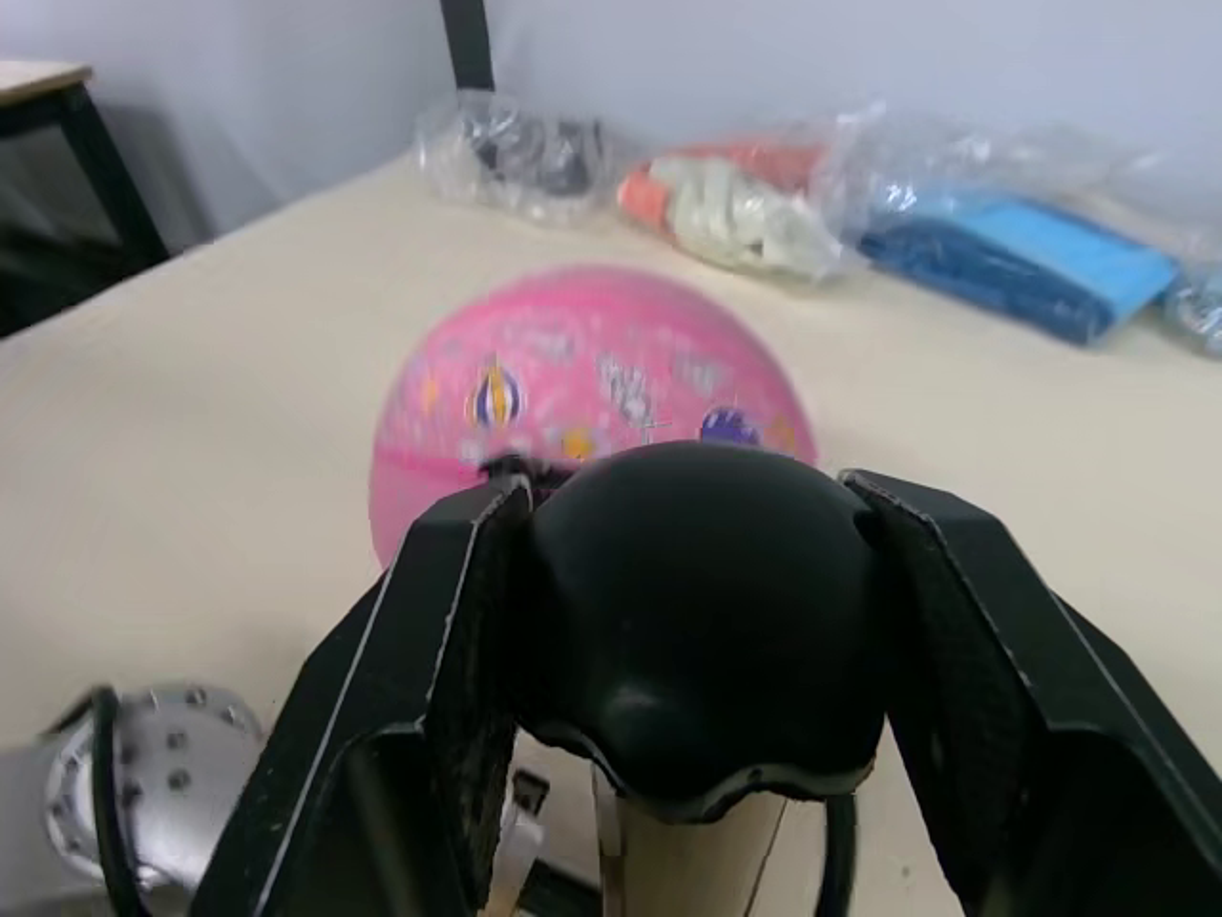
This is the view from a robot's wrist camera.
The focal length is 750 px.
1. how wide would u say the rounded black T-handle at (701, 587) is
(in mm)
roughly 37 millimeters
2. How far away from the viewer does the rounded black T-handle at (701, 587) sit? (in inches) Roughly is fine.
roughly 3 inches
